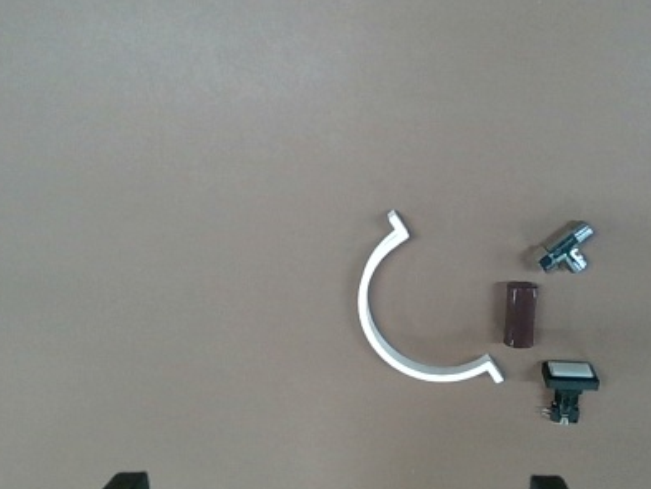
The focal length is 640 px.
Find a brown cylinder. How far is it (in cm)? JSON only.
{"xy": [519, 324], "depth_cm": 62.2}
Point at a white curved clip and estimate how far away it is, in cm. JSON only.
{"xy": [482, 365], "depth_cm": 63.9}
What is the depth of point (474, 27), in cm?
58.8
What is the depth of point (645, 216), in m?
0.62
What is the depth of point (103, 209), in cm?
64.9
